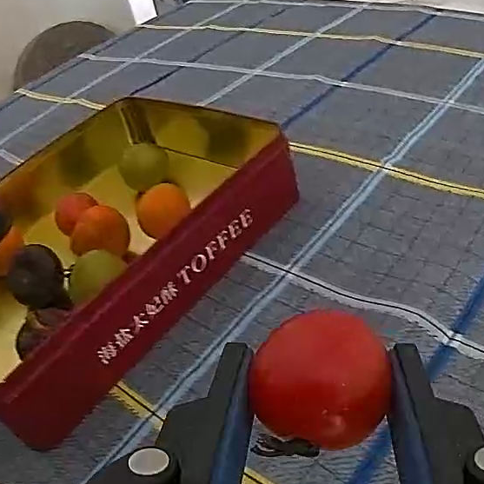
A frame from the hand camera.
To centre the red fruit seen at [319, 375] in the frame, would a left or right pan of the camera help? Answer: right
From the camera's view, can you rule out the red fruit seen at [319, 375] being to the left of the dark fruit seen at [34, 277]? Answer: yes
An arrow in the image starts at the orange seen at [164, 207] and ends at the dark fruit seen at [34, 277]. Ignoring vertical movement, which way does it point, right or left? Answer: left
